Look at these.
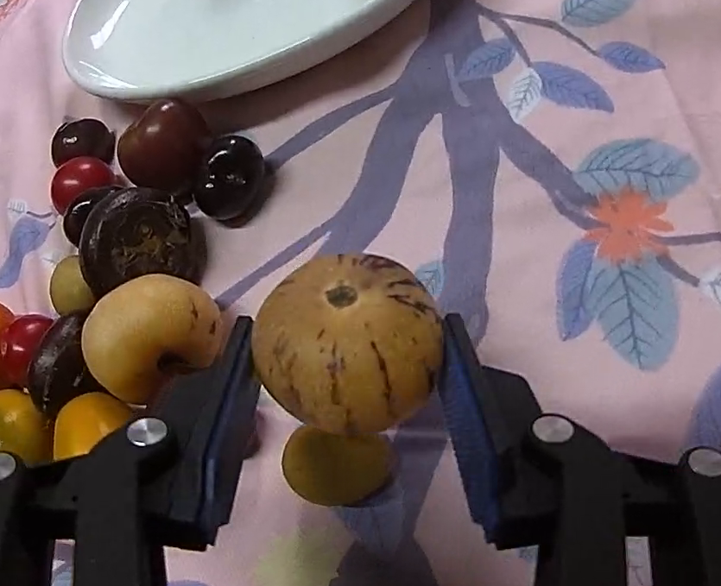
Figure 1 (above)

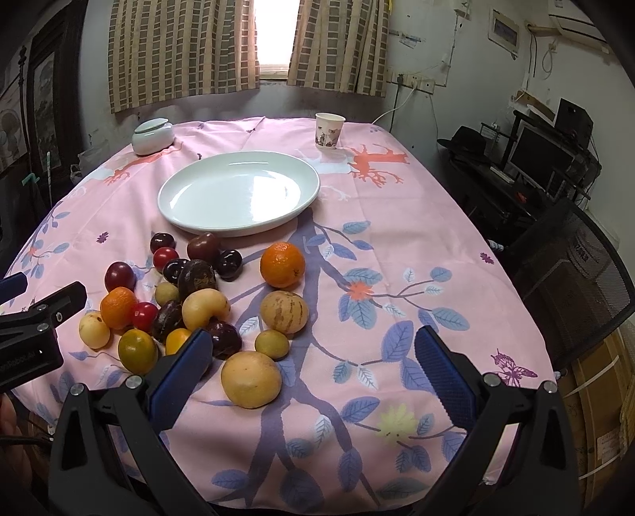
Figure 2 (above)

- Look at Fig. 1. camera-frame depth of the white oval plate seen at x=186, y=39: 10.1 inches
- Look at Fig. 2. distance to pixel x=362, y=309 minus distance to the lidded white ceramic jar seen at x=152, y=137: -10.5 inches
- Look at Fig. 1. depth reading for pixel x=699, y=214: 5.5 inches
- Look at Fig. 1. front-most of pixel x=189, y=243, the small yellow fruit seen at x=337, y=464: the small yellow fruit seen at x=337, y=464
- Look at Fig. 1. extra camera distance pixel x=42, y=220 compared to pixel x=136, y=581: 7.1 inches
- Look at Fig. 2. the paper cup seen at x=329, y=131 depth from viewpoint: 20.4 inches
